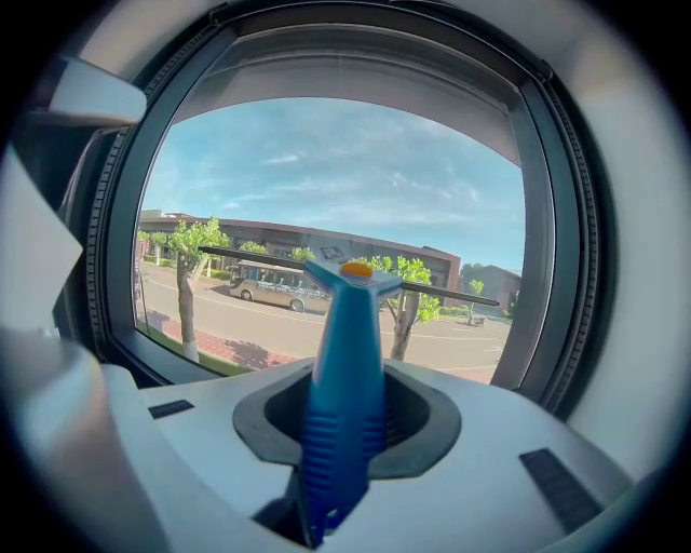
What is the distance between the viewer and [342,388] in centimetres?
6.8

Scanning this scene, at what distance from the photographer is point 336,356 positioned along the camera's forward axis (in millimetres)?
77

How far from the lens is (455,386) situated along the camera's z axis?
63mm

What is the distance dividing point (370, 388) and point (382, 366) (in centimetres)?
1.5

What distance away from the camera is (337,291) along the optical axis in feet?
0.335

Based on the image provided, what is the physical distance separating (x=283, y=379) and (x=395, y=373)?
57mm

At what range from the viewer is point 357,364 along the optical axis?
7.6 cm

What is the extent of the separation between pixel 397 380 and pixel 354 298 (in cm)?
5.1

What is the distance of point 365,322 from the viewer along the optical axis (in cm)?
9.0

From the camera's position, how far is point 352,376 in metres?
0.072

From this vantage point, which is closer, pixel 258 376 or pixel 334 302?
pixel 258 376

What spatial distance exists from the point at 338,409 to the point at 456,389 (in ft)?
0.185

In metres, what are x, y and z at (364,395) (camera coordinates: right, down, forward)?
(0.007, 0.056, 0.067)

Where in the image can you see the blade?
(446, 293)

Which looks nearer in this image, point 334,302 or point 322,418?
point 322,418

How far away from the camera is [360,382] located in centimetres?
7.0

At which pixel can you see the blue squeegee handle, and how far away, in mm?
(343, 401), 64 mm

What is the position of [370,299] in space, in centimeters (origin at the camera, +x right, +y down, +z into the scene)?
(1.4, 1.4, 9.9)
